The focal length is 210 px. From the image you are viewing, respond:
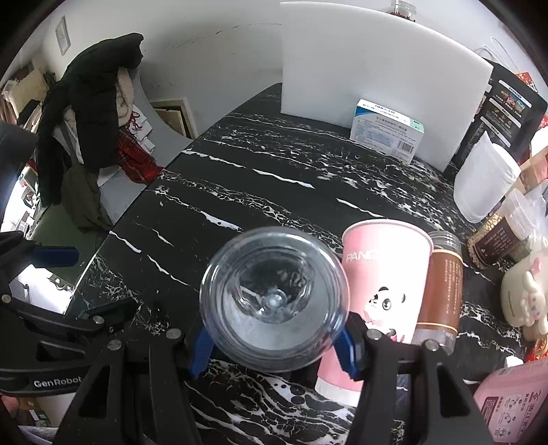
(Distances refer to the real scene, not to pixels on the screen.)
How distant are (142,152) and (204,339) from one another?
0.845 m

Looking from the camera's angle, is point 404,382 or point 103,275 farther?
point 103,275

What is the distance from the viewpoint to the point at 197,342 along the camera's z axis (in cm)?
7.6

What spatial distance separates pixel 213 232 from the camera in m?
0.244

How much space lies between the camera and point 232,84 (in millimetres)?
585

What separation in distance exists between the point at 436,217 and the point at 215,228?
0.314 meters

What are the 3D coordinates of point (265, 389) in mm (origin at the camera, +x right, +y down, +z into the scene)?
(-7, 140, 156)

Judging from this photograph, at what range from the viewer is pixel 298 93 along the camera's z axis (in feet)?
1.109

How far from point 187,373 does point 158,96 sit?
3.726 feet

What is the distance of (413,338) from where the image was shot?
0.131 meters

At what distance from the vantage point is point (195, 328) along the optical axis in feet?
0.274

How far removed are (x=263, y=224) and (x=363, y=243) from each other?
12.6cm

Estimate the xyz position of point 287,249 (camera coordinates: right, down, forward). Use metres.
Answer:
(0.006, 0.005, 0.084)

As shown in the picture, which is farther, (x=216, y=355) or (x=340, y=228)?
(x=340, y=228)

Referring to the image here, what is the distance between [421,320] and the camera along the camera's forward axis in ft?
0.440

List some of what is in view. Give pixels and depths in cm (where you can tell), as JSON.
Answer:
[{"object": "clear plastic cup", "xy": [274, 301]}, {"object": "pink paper cup", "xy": [384, 288], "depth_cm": 12.7}, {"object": "white container", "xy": [483, 181]}, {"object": "white board", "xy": [377, 86], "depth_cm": 25.5}, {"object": "brown jar", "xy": [445, 291], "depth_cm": 13.4}]

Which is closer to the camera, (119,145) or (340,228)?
(340,228)

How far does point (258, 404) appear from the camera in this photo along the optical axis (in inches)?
5.84
